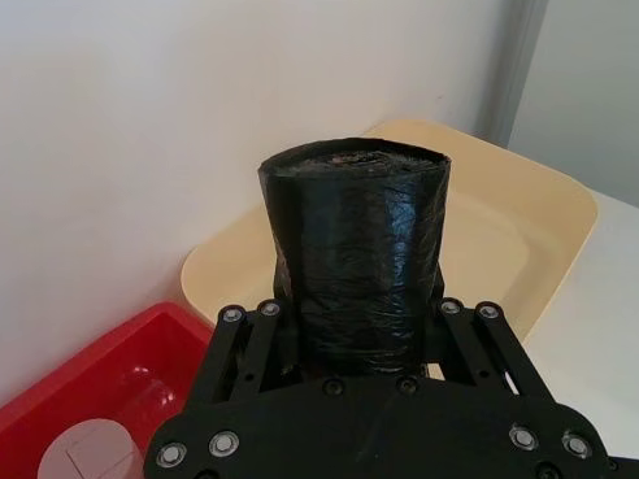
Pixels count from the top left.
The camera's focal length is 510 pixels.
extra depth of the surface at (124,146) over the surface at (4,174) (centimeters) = 5.6
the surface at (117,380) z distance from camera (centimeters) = 37.3
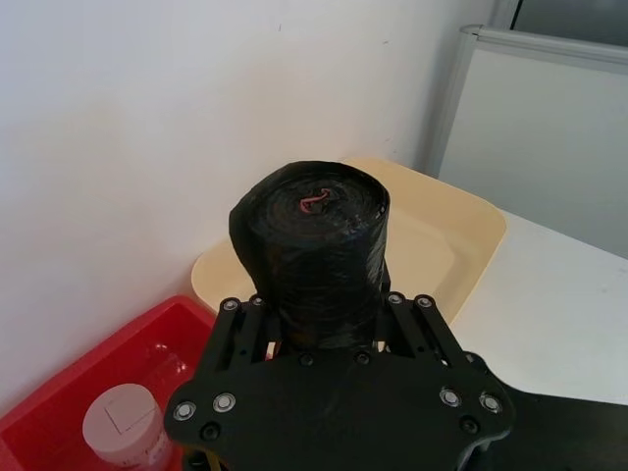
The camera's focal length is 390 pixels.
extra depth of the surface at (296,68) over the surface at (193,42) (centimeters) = 11.8
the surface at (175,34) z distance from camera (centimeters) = 30.5
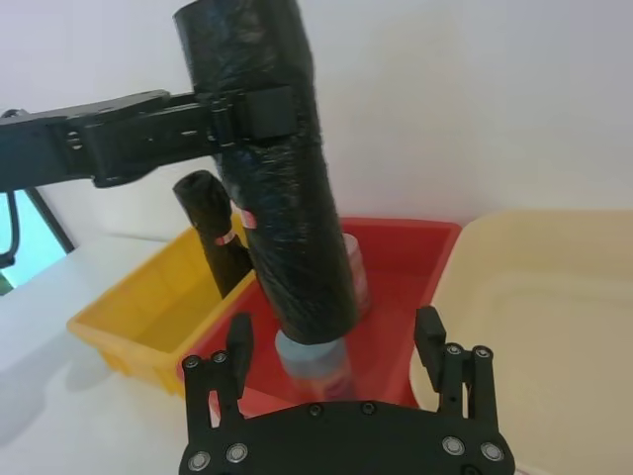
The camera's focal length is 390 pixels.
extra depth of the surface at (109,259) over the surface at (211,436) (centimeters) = 56.2
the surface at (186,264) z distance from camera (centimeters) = 52.3
